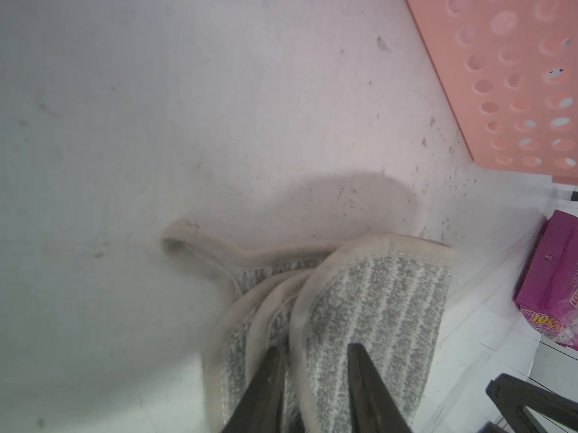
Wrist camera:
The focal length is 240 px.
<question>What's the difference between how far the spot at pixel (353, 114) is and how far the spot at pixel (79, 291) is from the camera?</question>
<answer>approximately 4 centimeters</answer>
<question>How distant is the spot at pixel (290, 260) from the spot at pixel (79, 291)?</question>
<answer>approximately 7 centimeters</answer>
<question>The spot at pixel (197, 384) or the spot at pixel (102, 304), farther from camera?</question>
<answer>the spot at pixel (197, 384)</answer>
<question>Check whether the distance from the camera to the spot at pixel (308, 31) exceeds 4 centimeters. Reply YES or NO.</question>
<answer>YES</answer>
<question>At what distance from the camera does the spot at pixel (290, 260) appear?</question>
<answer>approximately 10 centimeters</answer>
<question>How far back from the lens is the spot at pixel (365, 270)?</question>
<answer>approximately 10 centimeters</answer>
